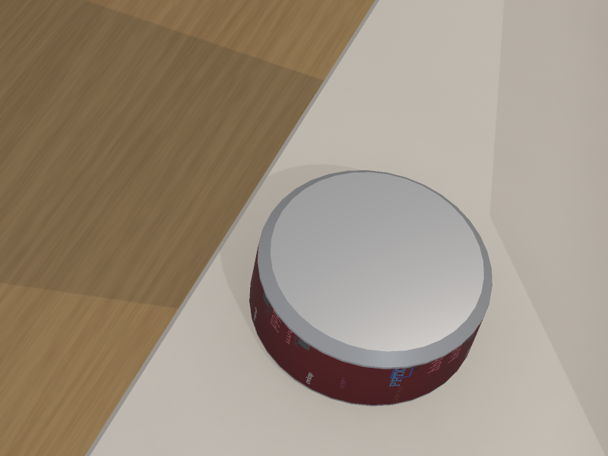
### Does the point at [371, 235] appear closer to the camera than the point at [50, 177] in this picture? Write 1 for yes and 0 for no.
1

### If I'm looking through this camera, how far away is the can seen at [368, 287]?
About 56.1cm.

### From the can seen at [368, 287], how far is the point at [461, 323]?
Close to 3.5cm.

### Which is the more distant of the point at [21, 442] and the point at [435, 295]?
It's the point at [21, 442].

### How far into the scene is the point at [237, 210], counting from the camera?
Maybe 163.8cm.

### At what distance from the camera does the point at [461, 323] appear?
55.8cm from the camera.

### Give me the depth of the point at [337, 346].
It's about 54.7cm away.

